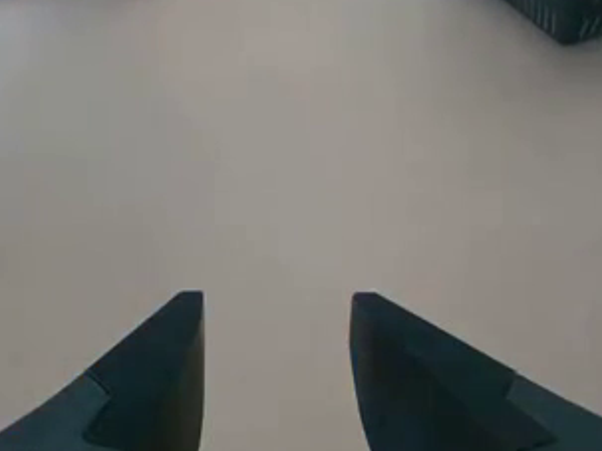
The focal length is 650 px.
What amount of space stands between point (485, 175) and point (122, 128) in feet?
0.68

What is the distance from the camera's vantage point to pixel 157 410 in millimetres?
65

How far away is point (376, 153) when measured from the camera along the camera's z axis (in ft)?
1.15

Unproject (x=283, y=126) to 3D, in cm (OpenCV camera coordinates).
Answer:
(-1.1, -5.7, 37.0)

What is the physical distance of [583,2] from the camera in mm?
376

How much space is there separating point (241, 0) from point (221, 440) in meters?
0.33

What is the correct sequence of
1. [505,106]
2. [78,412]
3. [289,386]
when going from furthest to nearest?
1. [505,106]
2. [289,386]
3. [78,412]

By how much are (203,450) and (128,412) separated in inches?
7.67

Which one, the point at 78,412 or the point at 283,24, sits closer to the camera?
the point at 78,412

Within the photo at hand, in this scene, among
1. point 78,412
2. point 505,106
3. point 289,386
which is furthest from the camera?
point 505,106

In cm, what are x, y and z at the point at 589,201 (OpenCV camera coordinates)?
(13.3, -1.1, 31.8)

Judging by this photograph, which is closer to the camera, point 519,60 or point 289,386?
point 289,386

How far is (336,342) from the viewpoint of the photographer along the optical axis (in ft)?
0.90

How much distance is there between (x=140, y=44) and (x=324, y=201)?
8.07 inches

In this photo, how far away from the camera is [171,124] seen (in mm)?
379

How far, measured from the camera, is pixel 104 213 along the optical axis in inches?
13.11

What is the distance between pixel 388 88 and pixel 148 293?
189 mm

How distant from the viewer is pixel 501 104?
36.9cm

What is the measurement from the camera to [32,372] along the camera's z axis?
0.888 ft

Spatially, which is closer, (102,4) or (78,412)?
(78,412)

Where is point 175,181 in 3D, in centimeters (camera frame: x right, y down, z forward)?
(-6.9, -2.4, 34.5)

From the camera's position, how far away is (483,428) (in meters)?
0.07
